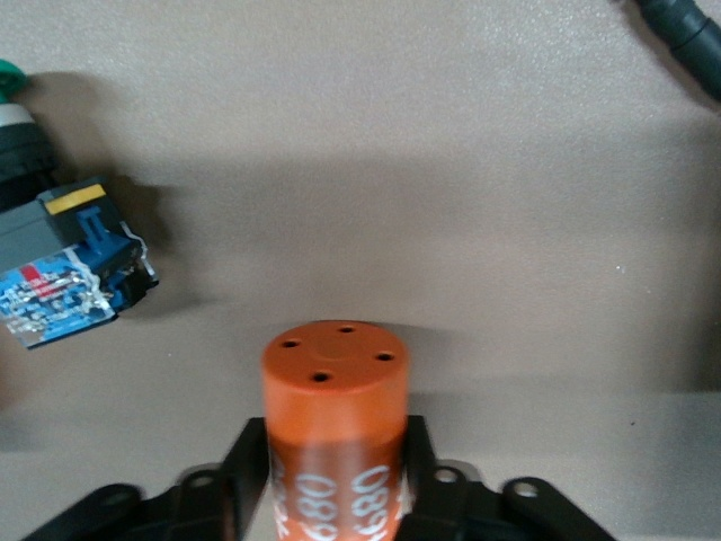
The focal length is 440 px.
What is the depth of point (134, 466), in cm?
18.4
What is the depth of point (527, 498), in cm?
10.3
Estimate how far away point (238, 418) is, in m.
0.172
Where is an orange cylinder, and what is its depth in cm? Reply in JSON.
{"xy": [334, 374], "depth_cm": 12.4}
